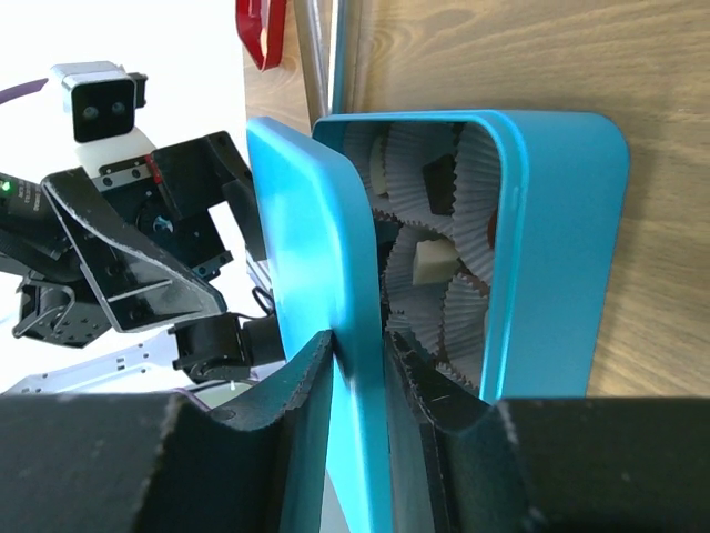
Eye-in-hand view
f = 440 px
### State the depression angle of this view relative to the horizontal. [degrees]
22

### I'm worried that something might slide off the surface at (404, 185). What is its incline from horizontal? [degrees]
39

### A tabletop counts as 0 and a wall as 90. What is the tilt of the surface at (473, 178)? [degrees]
62

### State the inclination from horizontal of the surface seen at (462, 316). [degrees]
54

